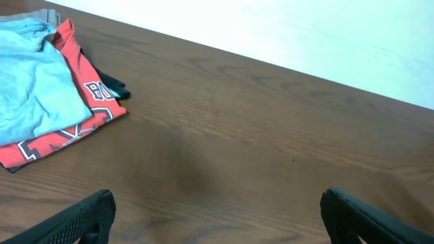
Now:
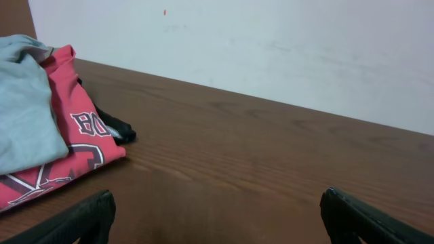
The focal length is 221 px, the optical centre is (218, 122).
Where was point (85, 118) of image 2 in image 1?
[95, 87]
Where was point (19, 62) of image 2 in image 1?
[42, 49]
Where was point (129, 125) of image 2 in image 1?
[124, 85]
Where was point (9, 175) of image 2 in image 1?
[61, 129]
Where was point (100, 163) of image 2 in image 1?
[110, 118]
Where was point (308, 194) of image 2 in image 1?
[249, 137]
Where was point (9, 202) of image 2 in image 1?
[63, 144]
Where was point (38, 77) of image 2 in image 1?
[59, 61]
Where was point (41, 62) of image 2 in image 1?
[52, 41]
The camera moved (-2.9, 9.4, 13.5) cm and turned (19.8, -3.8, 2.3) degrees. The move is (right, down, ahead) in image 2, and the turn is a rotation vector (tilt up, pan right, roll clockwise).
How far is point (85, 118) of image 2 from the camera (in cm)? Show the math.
Same point in image 1: (95, 87)
Lens distortion: small
With the camera's turn undone = (95, 87) rotated by (-19.8, 3.8, -2.3) degrees = (113, 169)
Disparity in y = 169 − 118 = 51 px
Pixels from centre = 169 − 122 = 47 px
Depth = (focal length × move down − pixels from centre × move ahead) ÷ disparity = (221 × 9.4 − 47 × 13.5) ÷ 51 = (2077.4 − 634.5) ÷ 51 = 1442.9 ÷ 51 = 28.3 cm
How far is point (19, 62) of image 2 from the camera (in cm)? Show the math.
Same point in image 1: (42, 49)
Lens distortion: small
With the camera's turn undone = (42, 49) rotated by (-19.8, 3.8, -2.3) degrees = (71, 135)
Disparity in y = 135 − 62 = 73 px
Pixels from centre = 135 − 122 = 13 px
Depth = (focal length × move down − pixels from centre × move ahead) ÷ disparity = (221 × 9.4 − 13 × 13.5) ÷ 73 = (2077.4 − 175.5) ÷ 73 = 1901.9 ÷ 73 = 26.1 cm
